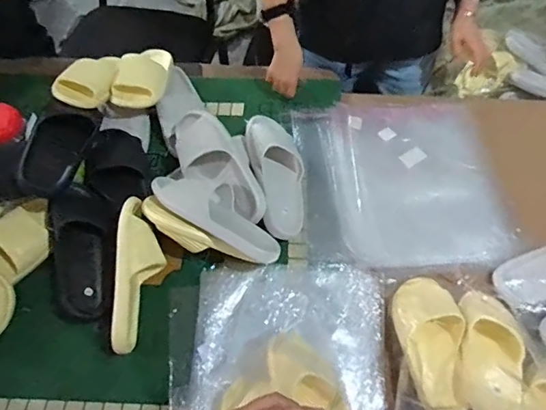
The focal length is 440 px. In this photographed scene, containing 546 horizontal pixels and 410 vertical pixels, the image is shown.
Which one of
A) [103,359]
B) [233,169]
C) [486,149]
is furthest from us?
[486,149]

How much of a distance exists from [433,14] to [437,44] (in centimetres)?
7.3

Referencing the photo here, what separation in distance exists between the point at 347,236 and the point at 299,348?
29.4 centimetres

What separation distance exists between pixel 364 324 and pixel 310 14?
26.70 inches

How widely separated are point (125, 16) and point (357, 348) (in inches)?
50.75

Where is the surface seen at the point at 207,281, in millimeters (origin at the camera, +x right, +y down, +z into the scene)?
(-116, 135, 777)

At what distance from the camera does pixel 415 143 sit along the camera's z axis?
3.067ft

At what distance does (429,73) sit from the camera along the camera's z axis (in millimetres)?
1072

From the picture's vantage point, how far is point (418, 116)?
0.980 m

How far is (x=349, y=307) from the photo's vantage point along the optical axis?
2.494 feet

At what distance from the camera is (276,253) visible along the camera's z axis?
0.743 metres

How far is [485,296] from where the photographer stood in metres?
0.750

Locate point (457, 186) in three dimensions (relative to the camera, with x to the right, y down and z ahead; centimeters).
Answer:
(37.1, -3.8, 88.7)

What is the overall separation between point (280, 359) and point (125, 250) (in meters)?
0.314

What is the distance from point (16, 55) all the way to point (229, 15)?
3.538ft

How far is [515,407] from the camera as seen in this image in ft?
2.059

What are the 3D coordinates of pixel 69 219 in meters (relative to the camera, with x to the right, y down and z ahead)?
(-0.366, 0.025, 0.793)

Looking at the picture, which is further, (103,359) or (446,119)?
(446,119)

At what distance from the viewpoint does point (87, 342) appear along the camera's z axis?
0.735 m

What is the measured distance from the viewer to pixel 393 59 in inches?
41.87

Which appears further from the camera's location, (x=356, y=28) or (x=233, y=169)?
(x=356, y=28)

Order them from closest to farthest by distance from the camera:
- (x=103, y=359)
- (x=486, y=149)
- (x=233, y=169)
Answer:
(x=103, y=359), (x=233, y=169), (x=486, y=149)

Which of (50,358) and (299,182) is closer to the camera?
(50,358)
